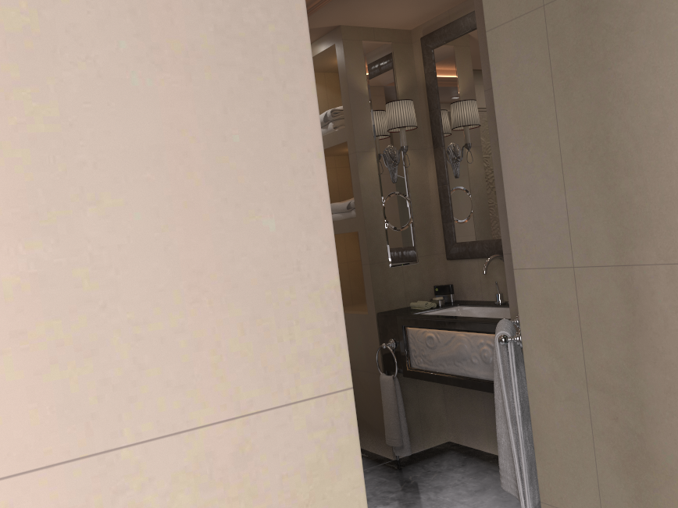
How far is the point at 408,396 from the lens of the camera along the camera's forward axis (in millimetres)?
4039

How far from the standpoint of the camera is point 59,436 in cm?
51

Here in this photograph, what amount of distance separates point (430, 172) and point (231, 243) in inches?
144

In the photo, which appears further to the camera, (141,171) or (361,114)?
(361,114)

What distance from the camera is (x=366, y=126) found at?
3.97 m

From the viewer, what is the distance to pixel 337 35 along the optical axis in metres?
3.95

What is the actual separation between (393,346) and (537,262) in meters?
2.11

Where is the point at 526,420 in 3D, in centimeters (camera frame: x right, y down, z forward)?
(61, 54, 225)

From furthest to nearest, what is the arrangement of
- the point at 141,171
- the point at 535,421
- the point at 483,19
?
the point at 483,19
the point at 535,421
the point at 141,171

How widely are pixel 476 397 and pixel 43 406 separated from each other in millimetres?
3624

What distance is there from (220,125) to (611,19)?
1.21 metres

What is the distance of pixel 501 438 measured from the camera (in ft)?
7.66

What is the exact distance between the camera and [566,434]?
5.72ft

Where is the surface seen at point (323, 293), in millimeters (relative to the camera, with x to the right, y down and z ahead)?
(-14, 36, 626)

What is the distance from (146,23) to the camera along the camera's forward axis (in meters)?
0.56

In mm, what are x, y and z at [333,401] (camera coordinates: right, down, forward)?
(-5, 134, 627)

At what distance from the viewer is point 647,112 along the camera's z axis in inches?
56.9

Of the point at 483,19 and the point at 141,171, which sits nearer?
the point at 141,171

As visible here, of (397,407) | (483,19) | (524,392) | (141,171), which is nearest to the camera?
(141,171)

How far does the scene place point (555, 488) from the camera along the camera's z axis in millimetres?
1798

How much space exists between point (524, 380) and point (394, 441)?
5.21ft

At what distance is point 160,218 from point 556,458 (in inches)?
60.0

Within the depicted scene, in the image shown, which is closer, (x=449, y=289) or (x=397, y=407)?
(x=397, y=407)
